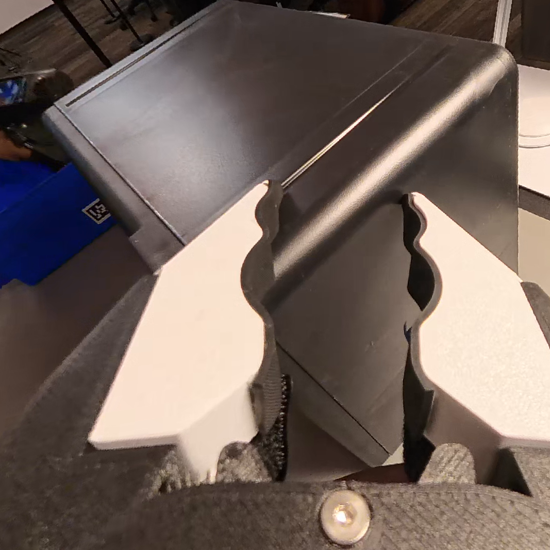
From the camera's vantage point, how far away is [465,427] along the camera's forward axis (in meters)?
0.065

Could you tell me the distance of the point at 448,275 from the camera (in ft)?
0.298

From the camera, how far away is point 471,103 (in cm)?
14.4

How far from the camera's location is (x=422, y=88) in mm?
151

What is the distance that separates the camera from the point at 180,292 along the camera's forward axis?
0.095 meters

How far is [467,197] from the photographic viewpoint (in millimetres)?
170

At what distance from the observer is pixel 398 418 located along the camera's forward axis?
0.821ft

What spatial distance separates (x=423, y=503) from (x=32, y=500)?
5.1cm

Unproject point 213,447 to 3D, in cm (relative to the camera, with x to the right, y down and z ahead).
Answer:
(-0.8, 2.7, 7.1)

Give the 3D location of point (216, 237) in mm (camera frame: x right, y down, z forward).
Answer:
(-13, -10, 109)

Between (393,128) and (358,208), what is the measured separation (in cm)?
3.6

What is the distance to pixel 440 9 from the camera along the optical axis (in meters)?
2.219

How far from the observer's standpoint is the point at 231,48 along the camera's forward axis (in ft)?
0.805

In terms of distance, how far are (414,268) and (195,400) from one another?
61 millimetres

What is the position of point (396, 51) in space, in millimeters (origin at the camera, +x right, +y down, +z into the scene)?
(56, -103, 174)
